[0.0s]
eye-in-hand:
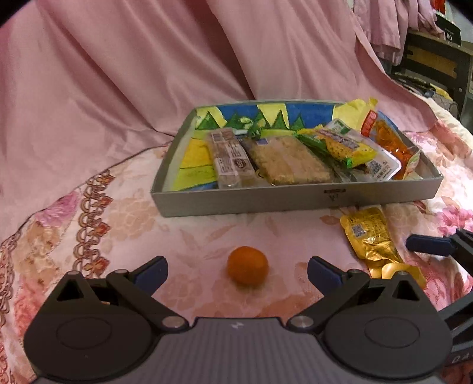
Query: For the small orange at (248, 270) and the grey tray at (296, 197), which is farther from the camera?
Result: the grey tray
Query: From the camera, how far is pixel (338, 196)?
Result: 7.9 inches
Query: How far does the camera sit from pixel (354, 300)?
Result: 2.8 inches
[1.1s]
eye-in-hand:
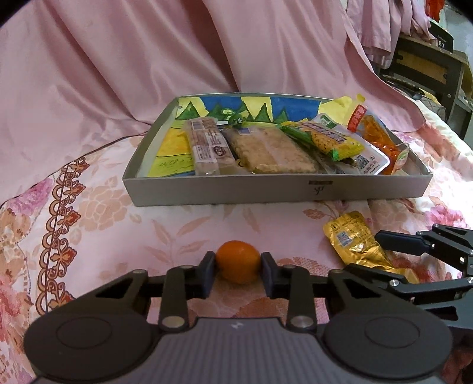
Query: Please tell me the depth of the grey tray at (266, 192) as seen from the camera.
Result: 7.8 inches
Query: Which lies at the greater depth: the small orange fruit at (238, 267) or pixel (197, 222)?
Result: pixel (197, 222)
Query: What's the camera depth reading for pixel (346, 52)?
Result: 14.5 inches
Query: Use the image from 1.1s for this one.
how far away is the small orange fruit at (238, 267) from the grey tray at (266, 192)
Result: 3.4 inches
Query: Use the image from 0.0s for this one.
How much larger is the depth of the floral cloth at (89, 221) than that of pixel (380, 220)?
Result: 1.4 inches
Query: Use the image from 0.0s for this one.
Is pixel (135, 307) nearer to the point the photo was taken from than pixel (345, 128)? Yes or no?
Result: yes
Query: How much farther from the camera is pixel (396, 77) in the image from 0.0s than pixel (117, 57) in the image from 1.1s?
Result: 6.5 inches
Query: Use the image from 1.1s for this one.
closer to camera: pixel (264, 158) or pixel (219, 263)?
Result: pixel (219, 263)
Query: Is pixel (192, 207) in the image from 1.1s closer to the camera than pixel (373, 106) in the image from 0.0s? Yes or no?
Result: yes
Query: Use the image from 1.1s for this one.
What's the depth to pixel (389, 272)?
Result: 4.8 inches
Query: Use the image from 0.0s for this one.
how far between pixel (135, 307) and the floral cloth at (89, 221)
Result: 8.8 inches
